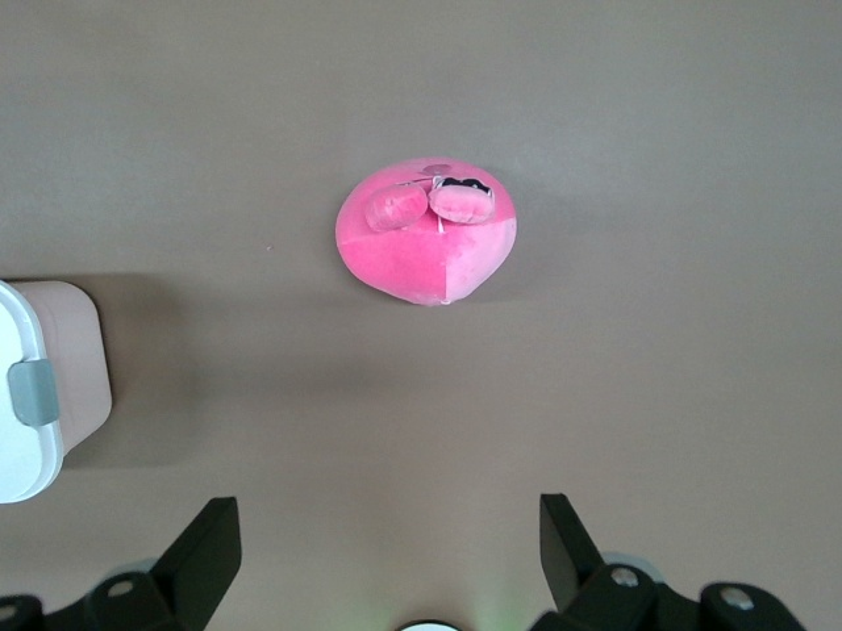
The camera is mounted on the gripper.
Give the vertical distance between the gripper's pointing direction and the toy at pixel column 428, row 224 in the hand-mounted camera view.
Answer: That's 10.8 centimeters up, gripper frame.
How far forward until the jaws are level with the toy at pixel column 428, row 224?
Answer: Roughly 30.0 centimeters ahead of the tips.
Could you tell me how far to the left or right the toy at pixel column 428, row 224 is from the fingers?
Answer: 1.7 centimeters to the right, more or less.
